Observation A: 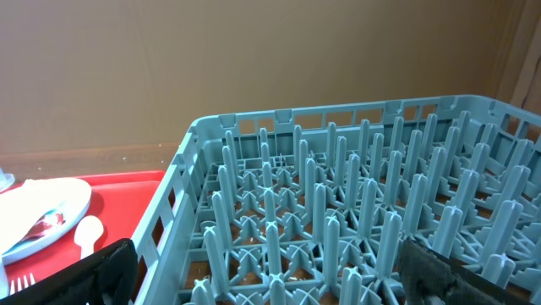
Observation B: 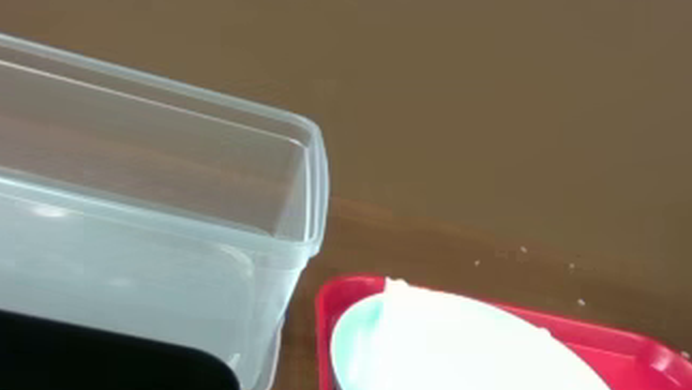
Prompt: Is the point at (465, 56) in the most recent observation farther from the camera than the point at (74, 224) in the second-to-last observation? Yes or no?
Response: Yes.

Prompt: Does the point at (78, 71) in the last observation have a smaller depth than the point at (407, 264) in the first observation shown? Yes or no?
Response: No.

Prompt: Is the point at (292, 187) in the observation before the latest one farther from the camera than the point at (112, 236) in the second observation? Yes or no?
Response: Yes.

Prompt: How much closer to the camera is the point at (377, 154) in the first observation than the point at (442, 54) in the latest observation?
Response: 7.7 inches.

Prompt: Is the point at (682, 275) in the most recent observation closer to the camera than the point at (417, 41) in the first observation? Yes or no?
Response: No.

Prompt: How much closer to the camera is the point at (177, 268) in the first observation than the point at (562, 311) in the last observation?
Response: 11.0 inches.

